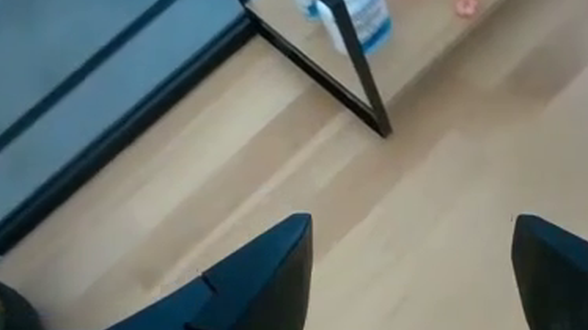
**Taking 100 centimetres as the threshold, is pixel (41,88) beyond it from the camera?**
yes

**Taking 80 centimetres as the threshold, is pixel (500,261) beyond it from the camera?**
no

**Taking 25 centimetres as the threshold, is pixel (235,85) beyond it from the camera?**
yes

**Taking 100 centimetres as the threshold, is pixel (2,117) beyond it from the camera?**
yes

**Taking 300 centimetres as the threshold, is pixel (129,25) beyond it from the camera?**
no

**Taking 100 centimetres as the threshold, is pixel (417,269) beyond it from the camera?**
no

